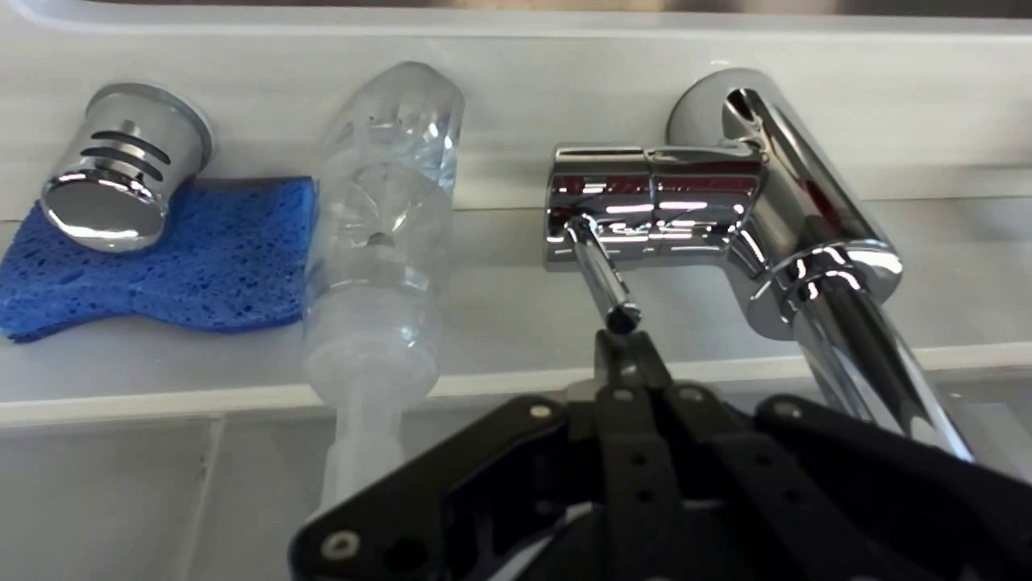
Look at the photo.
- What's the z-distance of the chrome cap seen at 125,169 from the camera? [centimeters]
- Roughly 20.8 cm
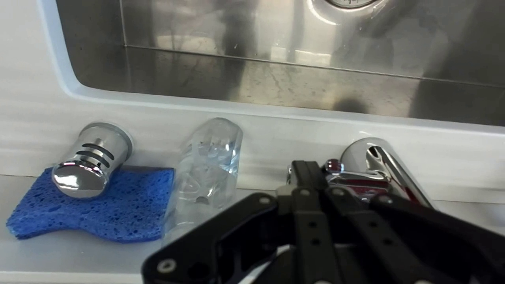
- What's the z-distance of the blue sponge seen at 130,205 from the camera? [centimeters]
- Roughly 23.9 cm
